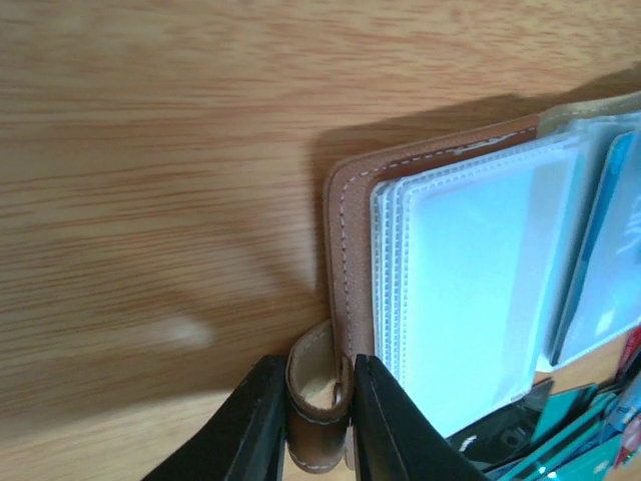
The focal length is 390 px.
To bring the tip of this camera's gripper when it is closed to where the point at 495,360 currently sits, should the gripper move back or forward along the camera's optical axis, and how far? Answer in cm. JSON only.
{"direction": "forward", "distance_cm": 2.9}

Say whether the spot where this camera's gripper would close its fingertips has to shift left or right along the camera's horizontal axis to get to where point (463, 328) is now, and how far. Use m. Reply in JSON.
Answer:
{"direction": "right", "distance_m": 0.040}

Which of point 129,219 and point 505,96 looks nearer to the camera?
point 129,219

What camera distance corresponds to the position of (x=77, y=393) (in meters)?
0.078

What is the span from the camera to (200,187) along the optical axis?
0.235 ft

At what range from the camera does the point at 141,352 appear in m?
0.080

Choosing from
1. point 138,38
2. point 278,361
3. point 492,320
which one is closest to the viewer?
point 138,38

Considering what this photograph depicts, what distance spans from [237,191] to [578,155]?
0.289 ft

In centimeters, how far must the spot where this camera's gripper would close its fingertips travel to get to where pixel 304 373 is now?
0.6

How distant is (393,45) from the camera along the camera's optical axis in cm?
7.6

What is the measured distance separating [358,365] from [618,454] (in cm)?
25.5

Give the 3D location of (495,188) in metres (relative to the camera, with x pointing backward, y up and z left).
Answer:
(-0.092, 0.011, -0.042)

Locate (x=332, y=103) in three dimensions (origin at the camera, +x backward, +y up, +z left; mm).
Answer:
(-76, 26, -3)

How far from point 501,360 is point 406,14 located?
106 millimetres

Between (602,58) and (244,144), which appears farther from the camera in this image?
(602,58)

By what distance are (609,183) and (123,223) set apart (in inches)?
4.86

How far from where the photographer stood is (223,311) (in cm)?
8.5

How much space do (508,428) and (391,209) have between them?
148mm

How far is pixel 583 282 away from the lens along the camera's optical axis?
12.5cm

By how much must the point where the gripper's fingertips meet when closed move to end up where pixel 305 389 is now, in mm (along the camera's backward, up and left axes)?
(-7, -6, 4)

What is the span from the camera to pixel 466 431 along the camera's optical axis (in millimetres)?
156

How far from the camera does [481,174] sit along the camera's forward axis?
88 mm

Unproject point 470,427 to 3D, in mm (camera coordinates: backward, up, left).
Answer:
(-157, -77, -62)

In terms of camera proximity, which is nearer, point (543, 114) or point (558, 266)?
point (543, 114)

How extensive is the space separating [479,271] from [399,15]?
0.064 meters

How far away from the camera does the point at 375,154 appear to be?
0.082 meters

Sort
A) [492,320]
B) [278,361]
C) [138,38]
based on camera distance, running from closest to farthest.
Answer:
[138,38]
[278,361]
[492,320]
